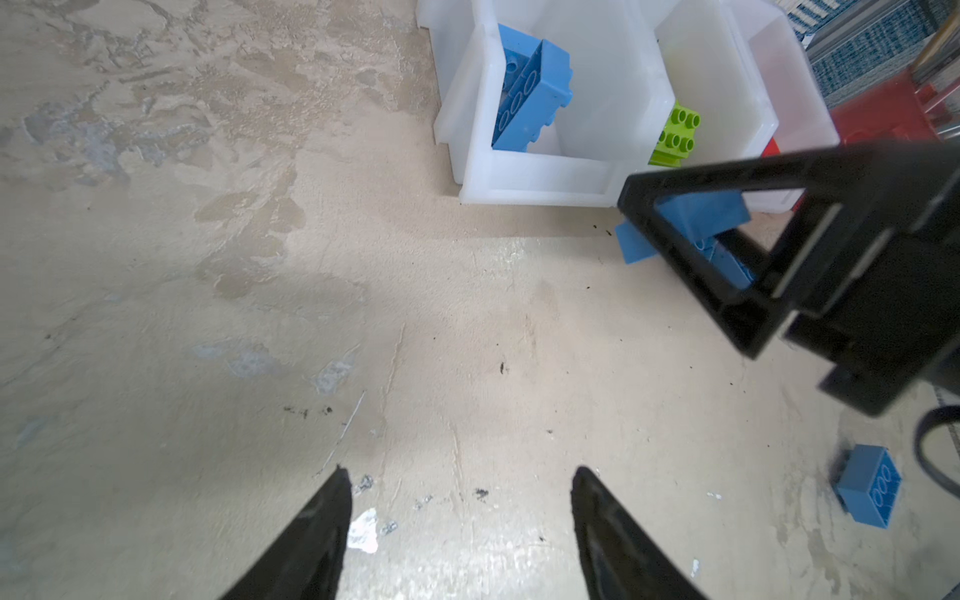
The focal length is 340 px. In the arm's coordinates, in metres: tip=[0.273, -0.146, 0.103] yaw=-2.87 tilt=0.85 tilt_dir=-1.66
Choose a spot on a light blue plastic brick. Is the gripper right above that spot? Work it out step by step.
Light blue plastic brick: at (538, 94)
Spot straight below the gripper: (392, 449)
Offset right in the picture: about 0.058 m
Offset up in the picture: about 0.174 m
Picture right, in the arm's axes = (cos(yaw), sin(yaw)) = (cos(-2.87), sin(-2.87)) = (-0.963, -0.268)
Picture up, in the arm's axes = (-sin(yaw), cos(yaw)) = (0.268, -0.963)
Move = offset right * picture right + offset up * picture up = 0.058 * (-0.963, -0.268) + 0.174 * (0.268, -0.963) = (-0.009, -0.183) m
Target = tip + move = (0.273, -0.146) + (-0.009, -0.183) = (0.264, -0.329) m
Distance to move = sqrt((-0.009)^2 + (-0.183)^2) = 0.183 m
Lined up (within 0.02 m)? 0.183 >= 0.02, so no
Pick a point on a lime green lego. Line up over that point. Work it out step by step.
Lime green lego: at (675, 144)
Spot straight below the gripper: (392, 449)
Offset right in the picture: about 0.192 m
Offset up in the picture: about 0.194 m
Picture right, in the arm's axes = (cos(yaw), sin(yaw)) = (cos(-2.87), sin(-2.87)) = (-0.963, -0.268)
Picture up, in the arm's axes = (-sin(yaw), cos(yaw)) = (0.268, -0.963)
Move = offset right * picture right + offset up * picture up = 0.192 * (-0.963, -0.268) + 0.194 * (0.268, -0.963) = (-0.133, -0.238) m
Target = tip + move = (0.273, -0.146) + (-0.133, -0.238) = (0.140, -0.384) m
Distance to move = sqrt((-0.133)^2 + (-0.238)^2) = 0.273 m
Lined up before moving (within 0.02 m)? 0.273 >= 0.02, so no
